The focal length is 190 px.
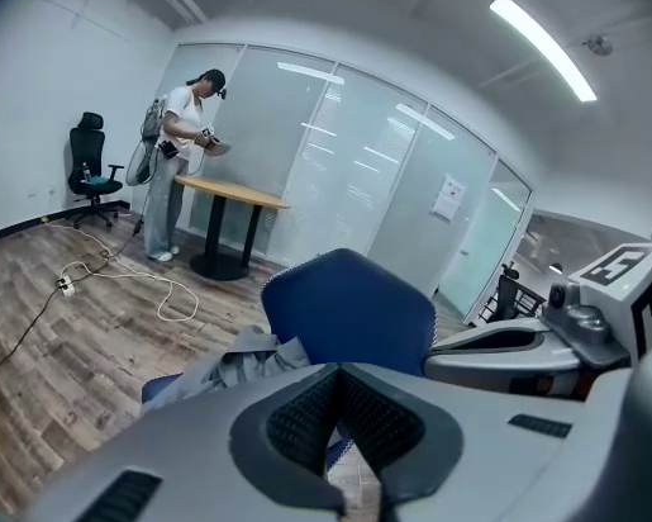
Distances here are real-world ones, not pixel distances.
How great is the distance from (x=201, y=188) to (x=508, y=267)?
3.09 m

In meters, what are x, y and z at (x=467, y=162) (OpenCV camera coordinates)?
(1.662, -1.200, 1.823)

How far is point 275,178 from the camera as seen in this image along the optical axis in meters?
1.94

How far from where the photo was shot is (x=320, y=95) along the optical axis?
166.4 cm

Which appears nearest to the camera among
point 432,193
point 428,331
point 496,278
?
point 428,331

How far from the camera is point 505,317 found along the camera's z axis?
1598 mm

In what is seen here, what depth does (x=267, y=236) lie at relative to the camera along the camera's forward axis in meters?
2.14

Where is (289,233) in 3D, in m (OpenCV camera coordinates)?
(-0.413, -0.308, 2.131)

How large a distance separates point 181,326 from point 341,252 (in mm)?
1058

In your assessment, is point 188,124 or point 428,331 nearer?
point 428,331

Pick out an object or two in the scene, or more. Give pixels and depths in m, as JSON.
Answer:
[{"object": "garment", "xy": [234, 368], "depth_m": 0.394}]

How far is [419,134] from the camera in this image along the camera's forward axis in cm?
176.2

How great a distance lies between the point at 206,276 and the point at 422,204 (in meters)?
2.29

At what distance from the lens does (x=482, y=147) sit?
1746 mm

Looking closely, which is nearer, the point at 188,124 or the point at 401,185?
the point at 188,124

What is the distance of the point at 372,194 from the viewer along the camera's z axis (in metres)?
1.99

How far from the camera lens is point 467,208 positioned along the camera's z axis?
199.7 cm

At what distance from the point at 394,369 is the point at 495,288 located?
319.3 cm
